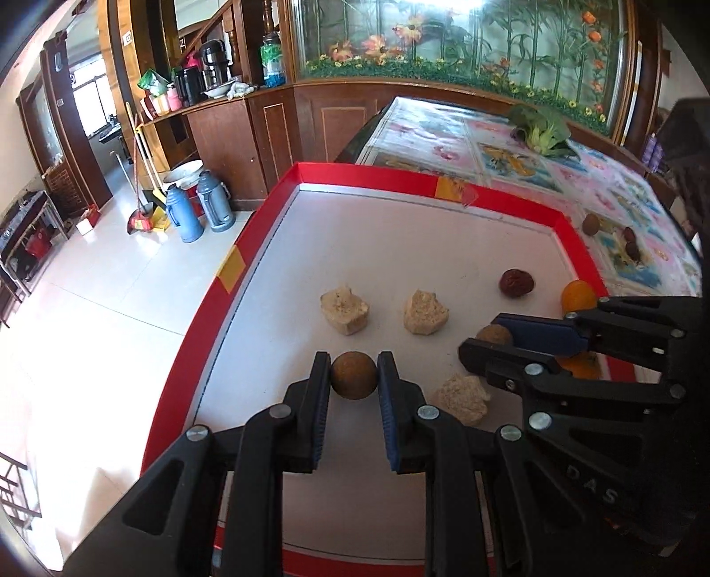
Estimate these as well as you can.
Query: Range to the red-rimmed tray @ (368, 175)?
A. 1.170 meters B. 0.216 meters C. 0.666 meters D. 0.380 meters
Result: B
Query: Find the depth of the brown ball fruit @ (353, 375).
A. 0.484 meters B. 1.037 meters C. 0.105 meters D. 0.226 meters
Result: C
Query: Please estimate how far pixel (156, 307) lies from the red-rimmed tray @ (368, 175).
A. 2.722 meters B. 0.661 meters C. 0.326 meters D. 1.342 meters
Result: D
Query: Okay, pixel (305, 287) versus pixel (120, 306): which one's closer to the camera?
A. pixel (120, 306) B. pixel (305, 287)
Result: B
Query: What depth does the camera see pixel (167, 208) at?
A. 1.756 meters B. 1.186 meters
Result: B
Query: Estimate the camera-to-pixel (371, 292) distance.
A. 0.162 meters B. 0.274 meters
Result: A
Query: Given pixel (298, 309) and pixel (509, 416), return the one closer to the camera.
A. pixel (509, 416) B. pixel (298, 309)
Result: A
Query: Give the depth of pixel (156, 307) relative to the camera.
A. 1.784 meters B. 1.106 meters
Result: B
